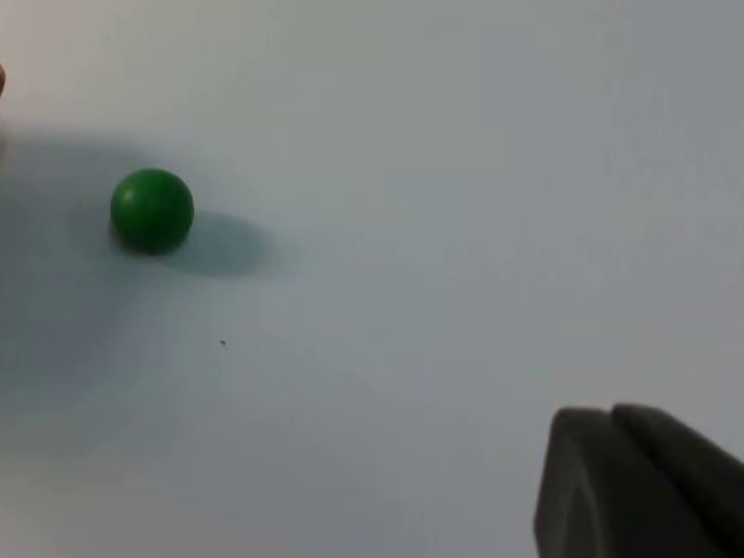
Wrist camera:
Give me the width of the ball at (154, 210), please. That'd be about 4.3 centimetres.
